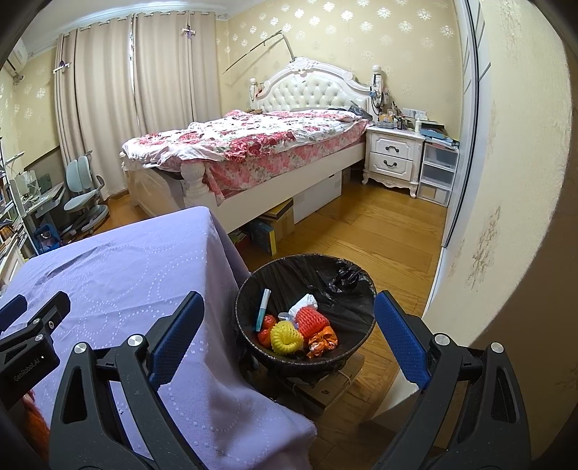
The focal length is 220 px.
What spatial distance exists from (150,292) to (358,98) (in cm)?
241.9

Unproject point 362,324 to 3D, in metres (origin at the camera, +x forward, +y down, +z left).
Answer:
(0.352, 0.159, -0.127)

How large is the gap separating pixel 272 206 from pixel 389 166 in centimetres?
121.5

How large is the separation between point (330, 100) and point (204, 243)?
2398 millimetres

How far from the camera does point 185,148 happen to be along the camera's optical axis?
2.249ft

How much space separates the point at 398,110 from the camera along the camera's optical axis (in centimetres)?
177.7

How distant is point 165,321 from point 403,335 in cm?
9.9

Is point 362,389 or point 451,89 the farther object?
point 451,89

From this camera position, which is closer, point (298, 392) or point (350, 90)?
point (298, 392)

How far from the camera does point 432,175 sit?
160.9 cm

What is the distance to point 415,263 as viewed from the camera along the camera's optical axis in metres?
1.101

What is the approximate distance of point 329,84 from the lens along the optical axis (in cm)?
203.9

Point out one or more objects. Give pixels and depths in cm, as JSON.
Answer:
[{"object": "rumpled pink floral quilt", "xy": [253, 141], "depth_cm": 94.0}]

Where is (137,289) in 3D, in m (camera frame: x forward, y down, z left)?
(0.262, 0.081, 0.222)

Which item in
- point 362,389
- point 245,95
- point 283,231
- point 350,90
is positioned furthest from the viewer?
point 245,95

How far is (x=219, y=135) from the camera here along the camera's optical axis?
105.6 cm

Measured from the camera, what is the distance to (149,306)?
0.237 meters

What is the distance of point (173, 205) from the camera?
1.028 m
